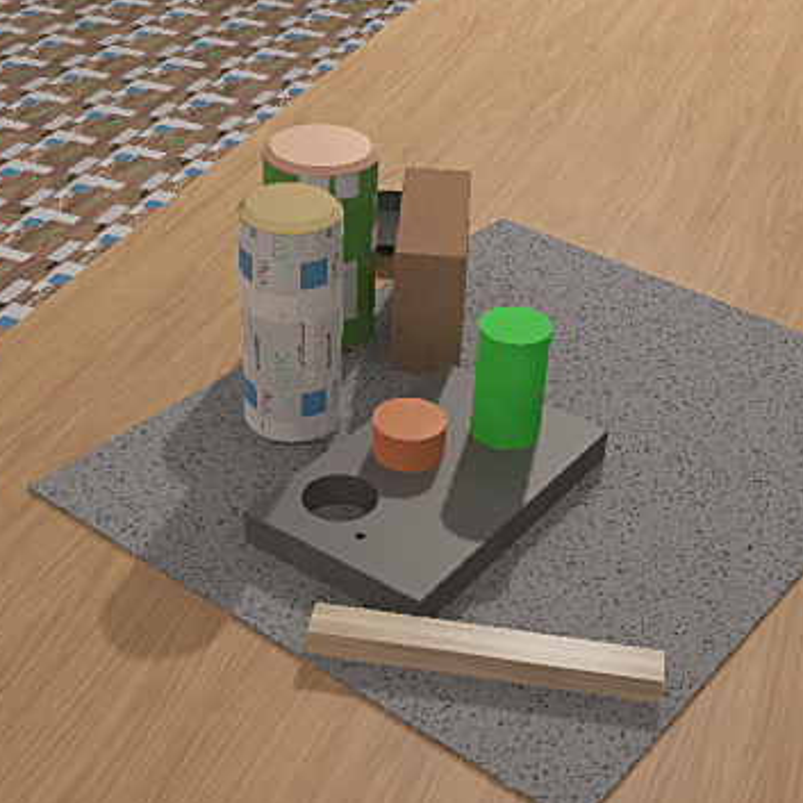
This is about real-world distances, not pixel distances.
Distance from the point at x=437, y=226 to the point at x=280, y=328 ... 14 cm
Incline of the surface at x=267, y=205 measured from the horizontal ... 1 deg
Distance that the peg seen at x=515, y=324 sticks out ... 7 cm
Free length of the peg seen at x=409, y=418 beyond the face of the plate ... 2 cm
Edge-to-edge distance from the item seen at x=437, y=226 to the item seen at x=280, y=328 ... 5 cm
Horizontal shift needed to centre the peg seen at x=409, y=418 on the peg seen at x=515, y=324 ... 6 cm
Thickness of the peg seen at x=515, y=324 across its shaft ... 4 cm
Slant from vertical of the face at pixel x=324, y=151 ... 90 deg
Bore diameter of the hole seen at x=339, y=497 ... 4 cm
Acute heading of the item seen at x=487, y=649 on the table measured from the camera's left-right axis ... 10 deg
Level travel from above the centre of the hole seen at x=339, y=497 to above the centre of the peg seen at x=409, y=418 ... 5 cm
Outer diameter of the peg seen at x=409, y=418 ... 4 cm
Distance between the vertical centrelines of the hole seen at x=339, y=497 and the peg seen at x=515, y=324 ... 11 cm
